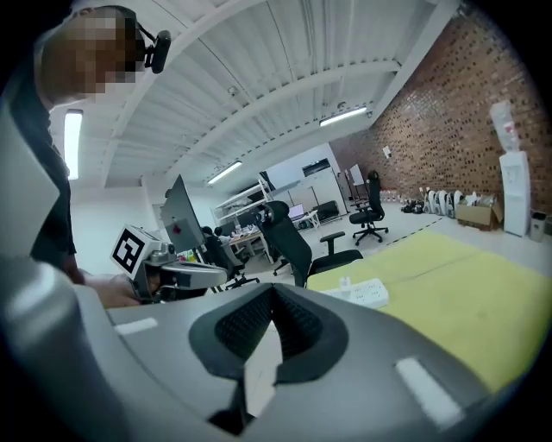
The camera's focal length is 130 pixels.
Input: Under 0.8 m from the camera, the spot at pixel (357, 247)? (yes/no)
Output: no
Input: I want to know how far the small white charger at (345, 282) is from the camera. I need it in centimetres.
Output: It's about 29.3 cm away.
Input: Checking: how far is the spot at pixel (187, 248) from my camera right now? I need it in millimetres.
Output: It's 1405 mm away.
